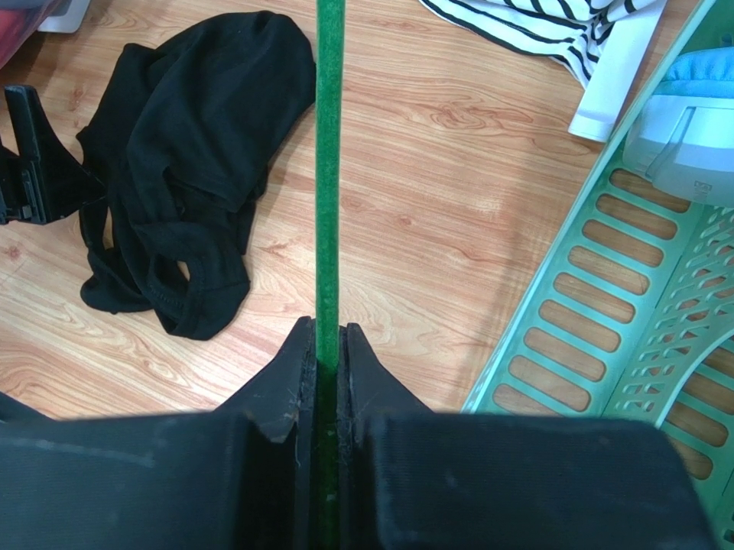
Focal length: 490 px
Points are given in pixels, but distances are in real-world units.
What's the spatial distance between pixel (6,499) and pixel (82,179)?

~437 mm

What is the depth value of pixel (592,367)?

~358 mm

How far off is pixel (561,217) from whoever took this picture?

~391 mm

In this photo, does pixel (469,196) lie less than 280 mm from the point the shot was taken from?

no

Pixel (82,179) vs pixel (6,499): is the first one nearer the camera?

no

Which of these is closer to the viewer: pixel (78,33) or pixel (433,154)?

pixel (433,154)

